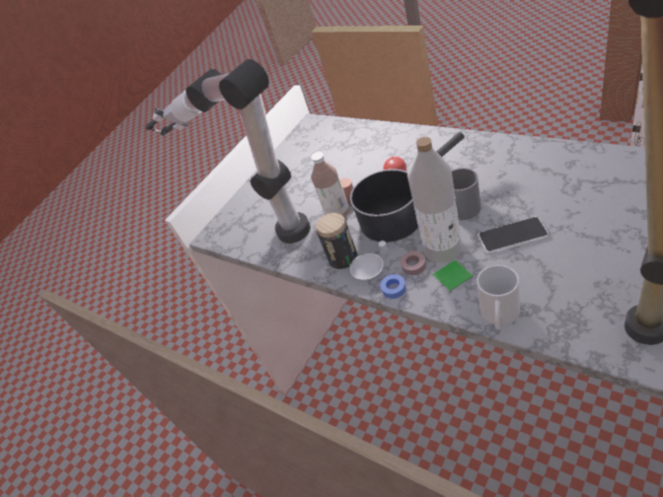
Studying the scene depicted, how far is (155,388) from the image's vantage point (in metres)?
1.312

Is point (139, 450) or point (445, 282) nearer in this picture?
point (445, 282)

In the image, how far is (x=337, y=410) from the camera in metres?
2.012

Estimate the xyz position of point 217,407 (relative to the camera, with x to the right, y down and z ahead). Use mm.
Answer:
(-229, 321, 1070)

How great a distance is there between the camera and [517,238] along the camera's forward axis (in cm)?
120.6

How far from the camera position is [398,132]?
162.3cm

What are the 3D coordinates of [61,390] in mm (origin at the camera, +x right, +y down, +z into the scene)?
(-1250, 660, 2454)

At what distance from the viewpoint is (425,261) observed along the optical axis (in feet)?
4.022

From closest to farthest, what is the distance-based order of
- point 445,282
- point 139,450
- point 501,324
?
1. point 501,324
2. point 445,282
3. point 139,450

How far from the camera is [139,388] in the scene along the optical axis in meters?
1.463

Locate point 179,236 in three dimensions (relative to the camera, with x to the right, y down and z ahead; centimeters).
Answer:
(-42.8, -3.5, 149.0)

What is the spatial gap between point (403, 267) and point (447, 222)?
15.4 cm

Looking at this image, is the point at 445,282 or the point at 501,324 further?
the point at 445,282

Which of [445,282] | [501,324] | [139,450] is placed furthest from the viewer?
[139,450]

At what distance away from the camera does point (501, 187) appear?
134.1cm

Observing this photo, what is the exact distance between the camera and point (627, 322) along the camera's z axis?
3.187 feet

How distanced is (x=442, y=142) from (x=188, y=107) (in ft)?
2.322

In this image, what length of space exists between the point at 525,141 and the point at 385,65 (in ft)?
4.399

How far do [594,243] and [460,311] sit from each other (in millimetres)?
329

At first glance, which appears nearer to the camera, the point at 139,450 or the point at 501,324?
the point at 501,324

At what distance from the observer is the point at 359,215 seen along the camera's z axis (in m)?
1.292

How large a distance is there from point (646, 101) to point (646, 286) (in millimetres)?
356

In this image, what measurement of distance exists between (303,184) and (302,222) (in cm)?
20.7
